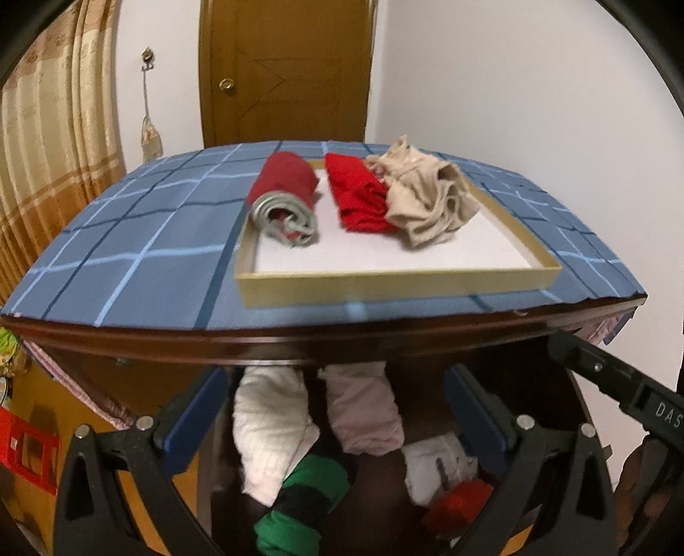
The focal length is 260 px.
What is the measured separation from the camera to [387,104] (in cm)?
115.3

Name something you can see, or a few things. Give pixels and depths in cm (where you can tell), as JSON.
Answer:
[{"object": "bench", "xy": [128, 274], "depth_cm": 19.2}, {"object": "white tray", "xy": [398, 280], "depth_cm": 17.6}, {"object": "open drawer", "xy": [428, 372]}, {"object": "dark red roll", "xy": [284, 193], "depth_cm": 20.3}]

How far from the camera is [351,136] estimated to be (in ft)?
4.298

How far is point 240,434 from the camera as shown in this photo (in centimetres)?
20.1

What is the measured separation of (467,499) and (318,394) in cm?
20.2

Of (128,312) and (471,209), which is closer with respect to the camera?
(128,312)

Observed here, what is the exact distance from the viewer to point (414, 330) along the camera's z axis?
0.570ft

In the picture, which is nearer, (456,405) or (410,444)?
(456,405)

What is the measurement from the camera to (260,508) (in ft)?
0.545

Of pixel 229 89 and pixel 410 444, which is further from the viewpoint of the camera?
pixel 229 89

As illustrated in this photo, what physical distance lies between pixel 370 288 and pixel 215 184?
0.312 metres

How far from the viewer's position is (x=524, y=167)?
2.034 ft

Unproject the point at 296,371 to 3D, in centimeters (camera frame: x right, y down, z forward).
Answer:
(-4.4, 8.5, 27.5)

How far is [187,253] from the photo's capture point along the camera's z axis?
21.6cm

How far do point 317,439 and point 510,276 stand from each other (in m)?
0.236

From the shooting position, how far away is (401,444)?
0.774ft

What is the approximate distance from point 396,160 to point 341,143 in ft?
1.384

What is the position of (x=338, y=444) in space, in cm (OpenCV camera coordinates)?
(0.3, 15.2, 23.2)
